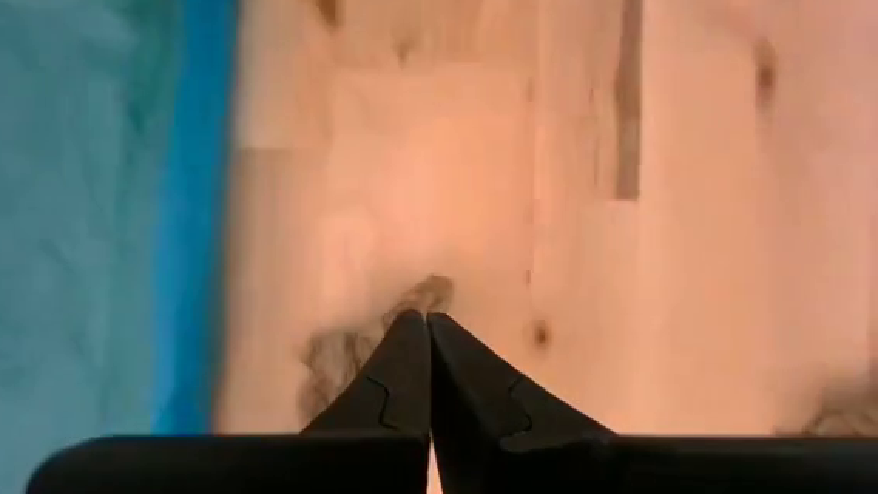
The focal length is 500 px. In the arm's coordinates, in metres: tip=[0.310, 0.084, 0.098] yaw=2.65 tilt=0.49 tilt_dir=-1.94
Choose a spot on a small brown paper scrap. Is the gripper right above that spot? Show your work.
Small brown paper scrap: pixel (352, 346)
Spot straight below the gripper: (429, 329)
Error right in the picture ~ -0.032 m
Error up in the picture ~ -0.007 m
Picture right, in the arm's axes = (cos(yaw), sin(yaw)) = (cos(2.65), sin(2.65)) = (-0.882, 0.472)
Picture up, in the arm's axes = (-sin(yaw), cos(yaw)) = (-0.472, -0.882)
Move = error right * picture right + error up * picture up = -0.032 * (-0.882, 0.472) + (-0.007) * (-0.472, -0.882) = (0.032, -0.009) m
New position = tip + move = (0.310, 0.084) + (0.032, -0.009) = (0.342, 0.075) m
Distance to move = sqrt(0.032**2 + (-0.009)**2) = 0.033 m
Lined up (within 0.02 m)? 0.033 >= 0.02, so no
